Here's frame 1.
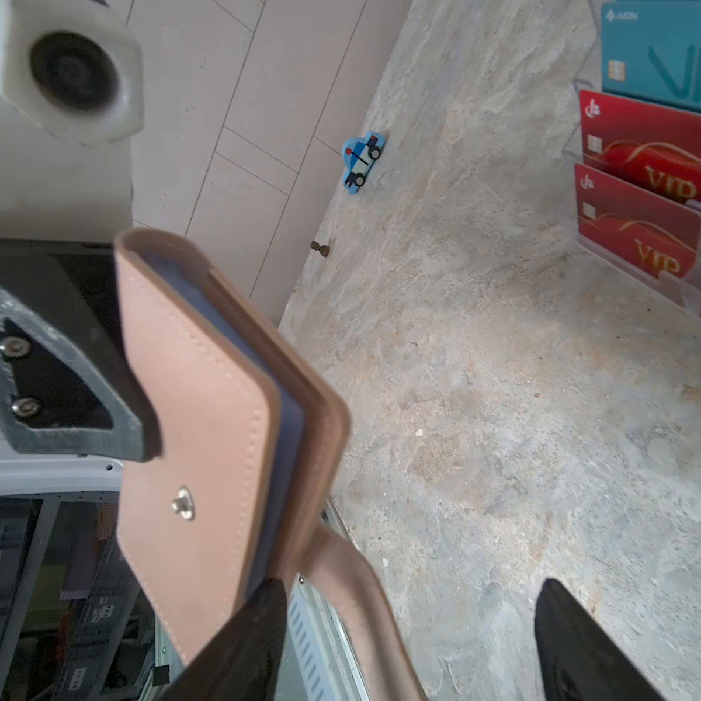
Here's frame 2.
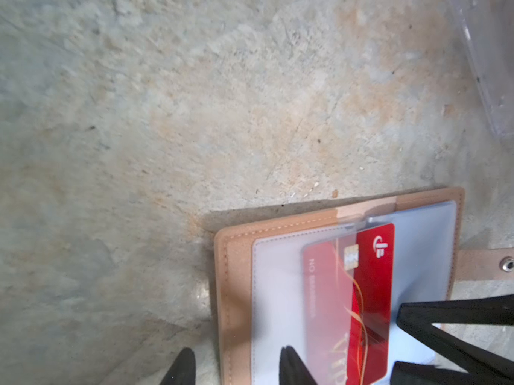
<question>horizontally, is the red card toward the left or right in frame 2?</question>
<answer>right</answer>
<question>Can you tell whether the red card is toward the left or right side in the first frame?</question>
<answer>right</answer>
